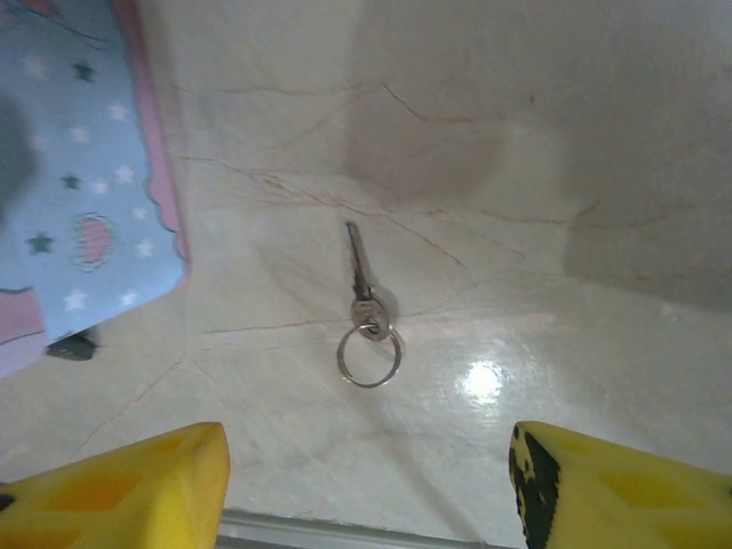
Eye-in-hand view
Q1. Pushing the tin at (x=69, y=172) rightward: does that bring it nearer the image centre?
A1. yes

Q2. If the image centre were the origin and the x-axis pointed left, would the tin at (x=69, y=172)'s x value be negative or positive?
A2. positive

